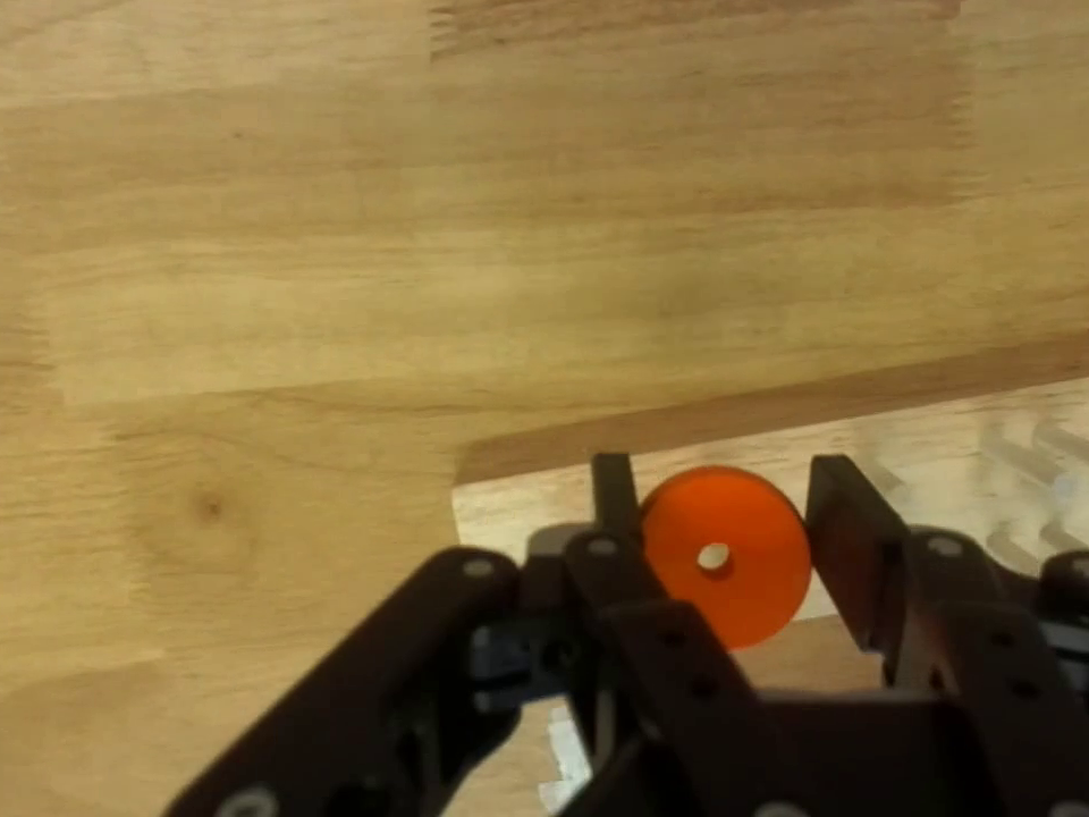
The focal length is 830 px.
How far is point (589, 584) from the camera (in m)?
0.116
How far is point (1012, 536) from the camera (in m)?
0.234
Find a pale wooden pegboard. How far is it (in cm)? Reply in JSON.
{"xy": [971, 497], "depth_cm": 23.1}
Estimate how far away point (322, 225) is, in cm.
21.8
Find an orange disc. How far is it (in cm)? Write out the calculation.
Location: (725, 537)
Edge pixels: (664, 482), (794, 612)
Span in the image = sqrt((794 - 664)^2 + (612 - 482)^2) = 184 px
Physical span: about 3.8 cm
Depth = focal length * physical span / span in the image = 830 * 3.8 / 184 = 17.1 cm
